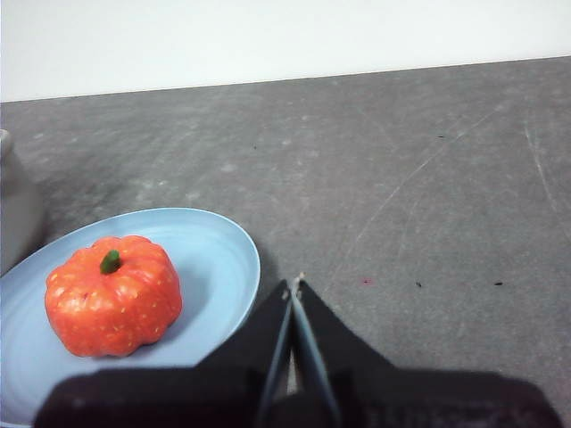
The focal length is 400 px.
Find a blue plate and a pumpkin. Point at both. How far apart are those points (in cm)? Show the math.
Blue plate: pixel (219, 258), depth: about 33.0 cm
Pumpkin: pixel (113, 295), depth: about 23.7 cm
Difference in the image plane: about 4.6 cm
Depth difference = 33.0 - 23.7 = 9.3 cm
Distance = sqrt(difference in the image plane^2 + depth difference^2) = sqrt(4.6^2 + 9.3^2) = 10.4 cm
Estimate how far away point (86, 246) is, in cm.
34.8
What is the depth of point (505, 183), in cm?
38.2
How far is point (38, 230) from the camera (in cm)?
35.2
